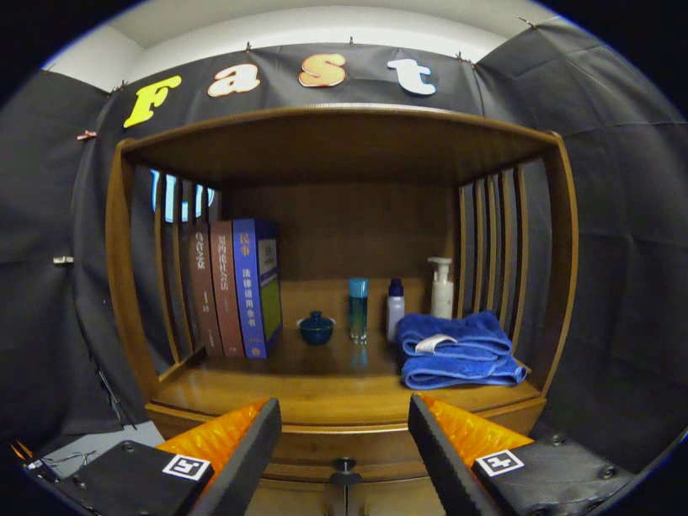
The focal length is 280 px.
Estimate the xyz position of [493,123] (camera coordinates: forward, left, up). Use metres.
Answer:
(0.255, -0.174, 0.190)

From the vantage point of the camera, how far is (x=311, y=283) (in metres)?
0.607

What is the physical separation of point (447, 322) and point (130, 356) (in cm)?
46.3

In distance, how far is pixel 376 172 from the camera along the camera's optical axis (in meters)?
0.506

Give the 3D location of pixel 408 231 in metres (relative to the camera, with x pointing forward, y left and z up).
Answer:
(0.609, -0.145, 0.072)

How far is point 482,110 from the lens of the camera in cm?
102.5

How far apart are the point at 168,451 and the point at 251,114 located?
32.4 cm

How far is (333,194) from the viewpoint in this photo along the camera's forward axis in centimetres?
60.3

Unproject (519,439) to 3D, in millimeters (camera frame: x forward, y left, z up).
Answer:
(66, -69, -78)

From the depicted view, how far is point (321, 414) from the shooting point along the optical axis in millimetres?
274

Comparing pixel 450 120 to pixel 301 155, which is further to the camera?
pixel 301 155

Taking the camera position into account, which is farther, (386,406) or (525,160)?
(525,160)

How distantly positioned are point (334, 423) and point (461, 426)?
0.719ft

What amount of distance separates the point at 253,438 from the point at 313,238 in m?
0.538

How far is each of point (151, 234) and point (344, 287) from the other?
0.821 meters

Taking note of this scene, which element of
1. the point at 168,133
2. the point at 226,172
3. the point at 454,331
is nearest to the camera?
the point at 168,133

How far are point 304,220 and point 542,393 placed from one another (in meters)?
0.582

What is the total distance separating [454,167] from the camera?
444 mm

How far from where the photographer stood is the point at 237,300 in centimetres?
43.3

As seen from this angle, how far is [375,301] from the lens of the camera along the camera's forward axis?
0.611 metres

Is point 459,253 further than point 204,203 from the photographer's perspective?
Yes

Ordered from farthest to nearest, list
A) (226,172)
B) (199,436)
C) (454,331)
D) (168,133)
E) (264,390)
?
(226,172) > (454,331) > (264,390) > (168,133) > (199,436)

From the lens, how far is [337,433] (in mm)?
240
